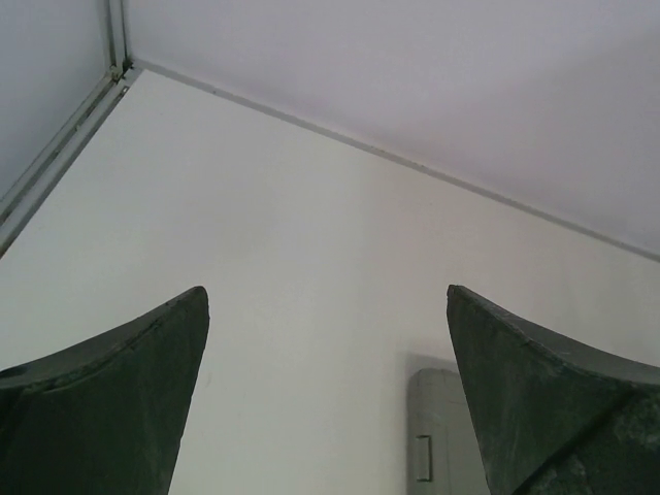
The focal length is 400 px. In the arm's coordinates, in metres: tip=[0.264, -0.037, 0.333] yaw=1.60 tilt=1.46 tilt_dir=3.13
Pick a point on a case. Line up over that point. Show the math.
Case: at (438, 433)
Where the gripper would land: (229, 433)
Offset right in the picture ≈ 0.215 m
Offset up in the picture ≈ 0.002 m
Picture right, in the arm's axes = (cos(yaw), sin(yaw)) = (cos(1.60), sin(1.60)) = (-0.029, 1.000)
Picture up, in the arm's axes = (-sin(yaw), cos(yaw)) = (-1.000, -0.029)
Move = offset right × picture right + offset up × picture up = 0.215 × (-0.029, 1.000) + 0.002 × (-1.000, -0.029) = (-0.008, 0.215) m
Target = tip + move = (0.264, -0.037) + (-0.008, 0.215) = (0.256, 0.178) m
Distance to move = √((-0.008)² + 0.215²) = 0.215 m
Already lined up (within 0.02 m)? 0.215 ≥ 0.02, so no
